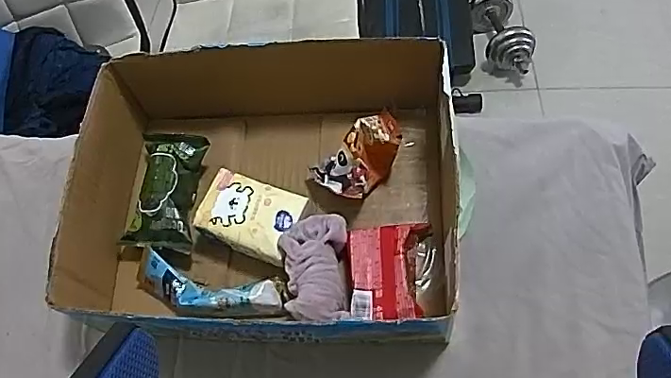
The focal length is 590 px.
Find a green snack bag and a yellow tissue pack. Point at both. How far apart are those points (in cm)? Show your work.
Green snack bag: pixel (165, 189), depth ≈ 52.5 cm
Yellow tissue pack: pixel (250, 217), depth ≈ 50.9 cm
Difference in the image plane ≈ 9.2 cm
Depth difference = 52.5 − 50.9 = 1.6 cm
Total distance = √(difference in the image plane² + depth difference²) = √(9.2² + 1.6²) = 9.3 cm
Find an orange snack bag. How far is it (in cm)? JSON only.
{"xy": [363, 151], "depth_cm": 54.2}
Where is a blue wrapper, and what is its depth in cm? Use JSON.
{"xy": [200, 298], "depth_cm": 48.9}
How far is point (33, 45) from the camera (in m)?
1.010
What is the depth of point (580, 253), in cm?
52.8
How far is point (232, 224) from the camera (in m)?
0.506
